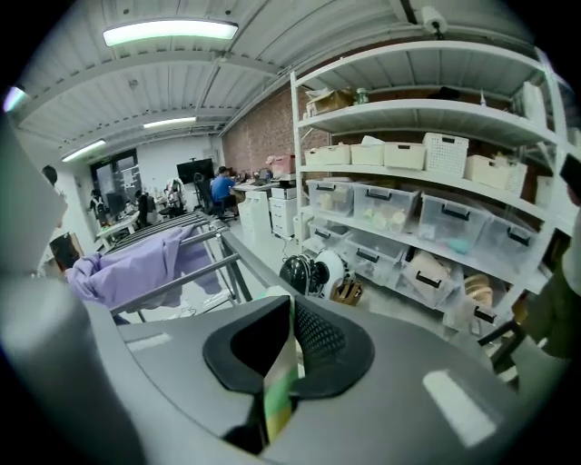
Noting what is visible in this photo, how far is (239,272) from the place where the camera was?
1.087 feet

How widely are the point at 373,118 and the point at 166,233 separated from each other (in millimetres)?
1377

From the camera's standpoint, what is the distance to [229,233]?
0.276m

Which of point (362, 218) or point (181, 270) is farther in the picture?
point (362, 218)

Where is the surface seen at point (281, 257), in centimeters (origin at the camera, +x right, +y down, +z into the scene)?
(-13.0, 33.8, 168.0)

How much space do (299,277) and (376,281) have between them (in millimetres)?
656

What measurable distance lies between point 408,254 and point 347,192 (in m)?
0.661

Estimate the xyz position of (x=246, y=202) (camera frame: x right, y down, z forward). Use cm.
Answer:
(-76.6, -47.1, 220.7)

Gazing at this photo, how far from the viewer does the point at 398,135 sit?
952mm

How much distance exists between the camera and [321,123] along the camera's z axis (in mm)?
988

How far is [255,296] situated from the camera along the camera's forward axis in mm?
1153

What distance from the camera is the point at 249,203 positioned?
205.2 centimetres

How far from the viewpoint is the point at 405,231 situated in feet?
2.574

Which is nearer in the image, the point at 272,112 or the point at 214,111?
the point at 272,112

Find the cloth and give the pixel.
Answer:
(280, 382)

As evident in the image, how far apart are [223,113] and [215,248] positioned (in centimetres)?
352.5

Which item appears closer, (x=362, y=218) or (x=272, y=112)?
(x=362, y=218)

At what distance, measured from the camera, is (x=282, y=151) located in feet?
7.291
